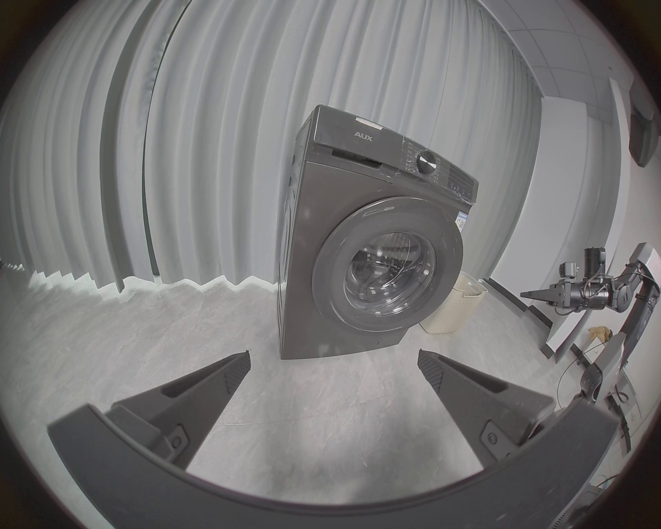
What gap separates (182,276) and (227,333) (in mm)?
500

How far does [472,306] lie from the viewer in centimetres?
92.5

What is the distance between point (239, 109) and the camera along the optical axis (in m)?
0.562

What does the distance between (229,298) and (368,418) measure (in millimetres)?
889

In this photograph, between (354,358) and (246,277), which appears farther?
(246,277)

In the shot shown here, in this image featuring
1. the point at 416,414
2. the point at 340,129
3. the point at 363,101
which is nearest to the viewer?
the point at 340,129

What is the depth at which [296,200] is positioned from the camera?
0.383 m

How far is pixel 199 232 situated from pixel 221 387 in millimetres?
970

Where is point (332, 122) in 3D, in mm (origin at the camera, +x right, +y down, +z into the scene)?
(7, -285, 304)

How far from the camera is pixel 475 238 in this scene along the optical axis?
1416 millimetres

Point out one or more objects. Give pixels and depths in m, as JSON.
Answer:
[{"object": "machine", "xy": [323, 228], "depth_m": 0.427}]

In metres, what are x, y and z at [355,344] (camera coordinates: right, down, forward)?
(0.116, 0.353, 0.730)

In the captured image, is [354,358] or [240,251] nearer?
[354,358]

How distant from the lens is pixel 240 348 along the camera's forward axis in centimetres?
67.4

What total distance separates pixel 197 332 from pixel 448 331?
1426 mm

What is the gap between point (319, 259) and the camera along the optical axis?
434mm

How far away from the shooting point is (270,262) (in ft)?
3.325

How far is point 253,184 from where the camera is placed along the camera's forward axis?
0.769 metres
